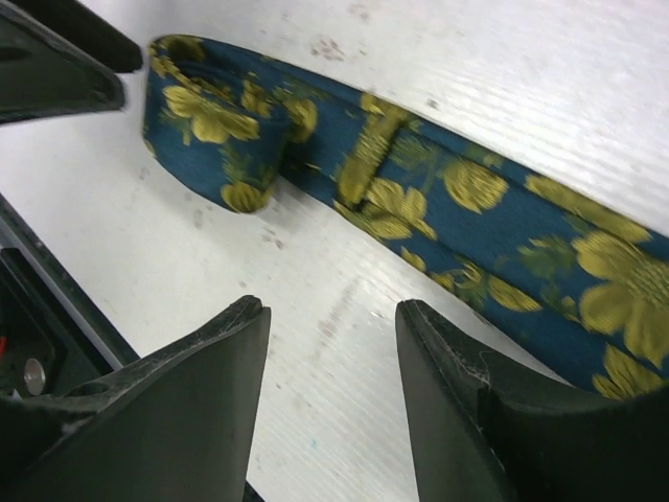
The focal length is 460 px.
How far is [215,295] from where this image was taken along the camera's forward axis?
0.267m

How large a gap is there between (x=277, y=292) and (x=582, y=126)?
0.160 metres

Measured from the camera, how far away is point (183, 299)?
28.2 cm

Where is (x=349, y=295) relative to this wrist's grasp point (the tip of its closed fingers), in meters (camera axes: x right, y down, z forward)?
(0.009, 0.003, 0.069)

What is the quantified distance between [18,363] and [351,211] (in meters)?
0.338

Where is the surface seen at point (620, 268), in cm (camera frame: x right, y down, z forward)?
(9.7, 0.6, 15.1)

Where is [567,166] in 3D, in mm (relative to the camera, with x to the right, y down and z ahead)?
(87, -31, 168)

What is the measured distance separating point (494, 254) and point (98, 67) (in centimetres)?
17.0

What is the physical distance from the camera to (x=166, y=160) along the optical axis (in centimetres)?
21.1

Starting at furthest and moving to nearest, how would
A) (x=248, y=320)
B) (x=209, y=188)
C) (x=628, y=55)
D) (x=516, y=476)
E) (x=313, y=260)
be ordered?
(x=313, y=260) → (x=209, y=188) → (x=628, y=55) → (x=248, y=320) → (x=516, y=476)

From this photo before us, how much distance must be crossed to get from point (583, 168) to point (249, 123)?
13.0 cm

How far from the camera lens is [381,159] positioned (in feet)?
0.642

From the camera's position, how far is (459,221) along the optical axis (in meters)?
0.180

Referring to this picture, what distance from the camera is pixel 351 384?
8.61 inches

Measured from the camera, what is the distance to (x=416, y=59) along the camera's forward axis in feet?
0.654

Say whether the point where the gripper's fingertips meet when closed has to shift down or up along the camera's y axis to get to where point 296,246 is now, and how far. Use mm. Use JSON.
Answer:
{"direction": "up", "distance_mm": 20}

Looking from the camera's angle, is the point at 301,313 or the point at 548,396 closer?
the point at 548,396

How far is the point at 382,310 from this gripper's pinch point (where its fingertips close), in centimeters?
6.5

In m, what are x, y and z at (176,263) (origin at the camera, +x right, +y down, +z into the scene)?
(-0.099, 0.008, 0.286)

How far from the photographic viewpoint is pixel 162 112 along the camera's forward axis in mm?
203

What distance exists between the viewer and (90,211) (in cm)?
33.7

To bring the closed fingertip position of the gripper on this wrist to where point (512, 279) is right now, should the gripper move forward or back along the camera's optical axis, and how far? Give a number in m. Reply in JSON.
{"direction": "forward", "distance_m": 0.019}

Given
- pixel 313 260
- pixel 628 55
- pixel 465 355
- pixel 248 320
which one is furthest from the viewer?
pixel 313 260

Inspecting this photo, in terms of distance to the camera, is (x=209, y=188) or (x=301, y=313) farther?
(x=301, y=313)

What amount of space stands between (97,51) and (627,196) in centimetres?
26.1

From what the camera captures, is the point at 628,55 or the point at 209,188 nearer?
the point at 628,55

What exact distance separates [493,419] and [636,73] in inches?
6.00
